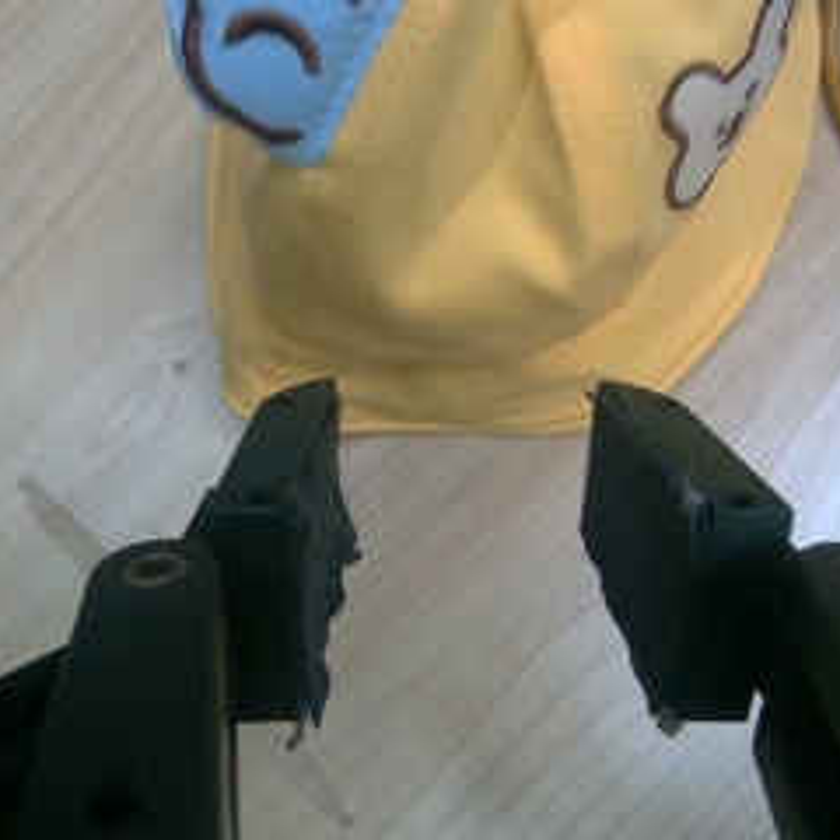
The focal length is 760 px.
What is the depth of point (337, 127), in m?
0.14
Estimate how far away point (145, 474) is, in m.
0.24
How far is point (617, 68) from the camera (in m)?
0.15
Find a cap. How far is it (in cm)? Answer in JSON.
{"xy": [505, 166], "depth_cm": 16.4}
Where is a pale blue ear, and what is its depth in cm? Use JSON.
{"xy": [274, 64], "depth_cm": 13.4}
